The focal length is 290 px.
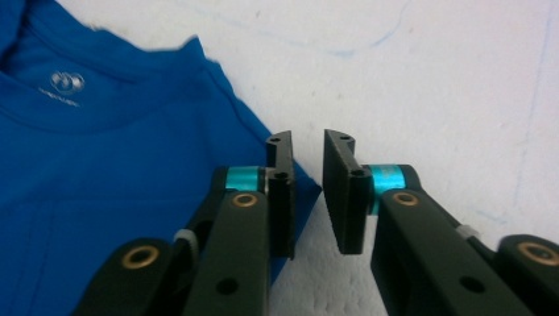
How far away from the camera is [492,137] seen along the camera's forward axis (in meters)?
0.123

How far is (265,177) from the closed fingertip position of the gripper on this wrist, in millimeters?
31

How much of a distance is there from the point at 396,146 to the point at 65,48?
0.595 feet

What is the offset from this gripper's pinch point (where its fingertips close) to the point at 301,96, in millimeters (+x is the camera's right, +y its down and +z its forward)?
(2, -36, 26)

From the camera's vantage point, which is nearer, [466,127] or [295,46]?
[466,127]

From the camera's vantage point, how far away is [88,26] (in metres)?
0.167

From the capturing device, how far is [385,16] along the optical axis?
0.162 m

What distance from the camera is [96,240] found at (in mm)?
109

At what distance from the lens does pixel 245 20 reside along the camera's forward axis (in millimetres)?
167

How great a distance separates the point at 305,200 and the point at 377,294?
0.040 m

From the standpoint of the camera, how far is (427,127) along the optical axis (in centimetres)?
12.7

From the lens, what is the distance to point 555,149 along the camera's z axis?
11.9cm

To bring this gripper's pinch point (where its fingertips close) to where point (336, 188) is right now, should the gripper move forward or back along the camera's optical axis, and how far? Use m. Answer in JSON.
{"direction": "back", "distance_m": 0.026}

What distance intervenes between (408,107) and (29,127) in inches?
7.03

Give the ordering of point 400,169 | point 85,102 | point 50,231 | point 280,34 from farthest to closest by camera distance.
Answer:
1. point 280,34
2. point 85,102
3. point 50,231
4. point 400,169

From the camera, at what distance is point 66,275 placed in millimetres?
103

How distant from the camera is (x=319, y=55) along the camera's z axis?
5.93 inches

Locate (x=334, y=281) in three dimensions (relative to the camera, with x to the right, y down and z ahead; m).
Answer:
(0.019, 0.043, 0.100)

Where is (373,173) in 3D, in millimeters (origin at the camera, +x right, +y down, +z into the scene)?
(27, 4, 81)

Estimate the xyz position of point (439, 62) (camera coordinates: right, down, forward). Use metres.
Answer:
(0.081, -0.048, 0.144)

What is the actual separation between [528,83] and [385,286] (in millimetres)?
134

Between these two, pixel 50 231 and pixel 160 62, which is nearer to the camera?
pixel 50 231

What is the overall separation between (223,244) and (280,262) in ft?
0.174

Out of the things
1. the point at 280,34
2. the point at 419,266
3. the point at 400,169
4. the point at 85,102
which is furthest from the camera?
the point at 280,34

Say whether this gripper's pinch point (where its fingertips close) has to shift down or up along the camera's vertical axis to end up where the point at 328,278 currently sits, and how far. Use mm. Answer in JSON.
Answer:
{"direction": "down", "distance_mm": 36}

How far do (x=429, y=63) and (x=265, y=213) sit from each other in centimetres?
12.7

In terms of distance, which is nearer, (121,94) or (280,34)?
(121,94)
